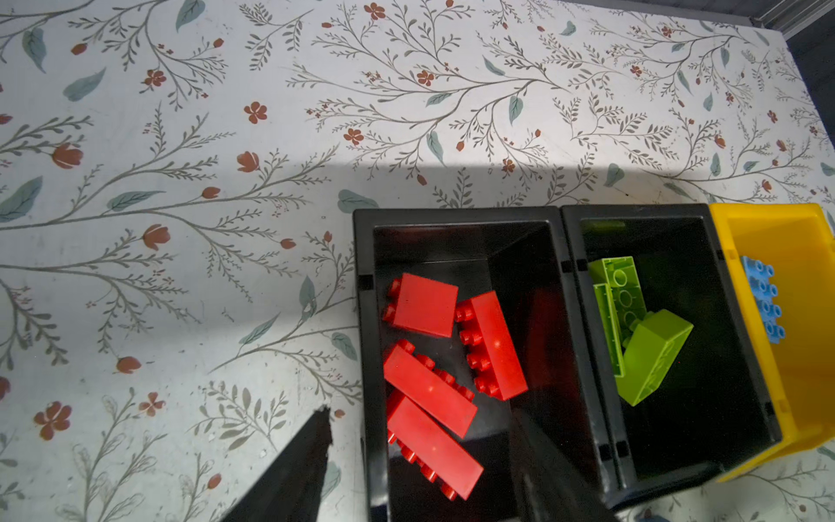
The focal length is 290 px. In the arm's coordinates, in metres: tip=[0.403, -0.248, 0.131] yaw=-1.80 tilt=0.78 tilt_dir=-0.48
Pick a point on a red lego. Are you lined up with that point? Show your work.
Red lego: at (491, 357)
Spot straight below the gripper: (383, 391)
Offset right in the picture ≈ 0.069 m
Offset up in the picture ≈ 0.018 m
Picture right, in the arm's axes = (cos(yaw), sin(yaw)) = (cos(-1.80), sin(-1.80)) = (-0.227, -0.974)
Picture up, in the arm's axes = (-sin(yaw), cos(yaw)) = (0.974, -0.227)
Move = offset right × picture right + offset up × picture up = 0.069 × (-0.227, -0.974) + 0.018 × (0.974, -0.227) = (0.002, -0.071) m
Target = tip + move = (0.403, -0.248) + (0.002, -0.071) = (0.405, -0.319) m
Distance to move = √(0.002² + (-0.071)²) = 0.071 m
Lined up (within 0.02 m)? 0.071 ≥ 0.02, so no
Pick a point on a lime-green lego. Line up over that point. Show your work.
Lime-green lego: at (659, 334)
Spot straight below the gripper: (383, 391)
Offset right in the picture ≈ 0.178 m
Offset up in the picture ≈ 0.031 m
Picture right, in the arm's axes = (cos(yaw), sin(yaw)) = (cos(-1.80), sin(-1.80)) = (-0.227, -0.974)
Picture up, in the arm's axes = (-sin(yaw), cos(yaw)) = (0.974, -0.227)
Move = offset right × picture right + offset up × picture up = 0.178 × (-0.227, -0.974) + 0.031 × (0.974, -0.227) = (-0.010, -0.180) m
Target = tip + move = (0.403, -0.248) + (-0.010, -0.180) = (0.393, -0.428) m
Distance to move = √((-0.010)² + (-0.180)²) = 0.180 m
Lined up already (within 0.02 m)? 0.180 ≥ 0.02, so no
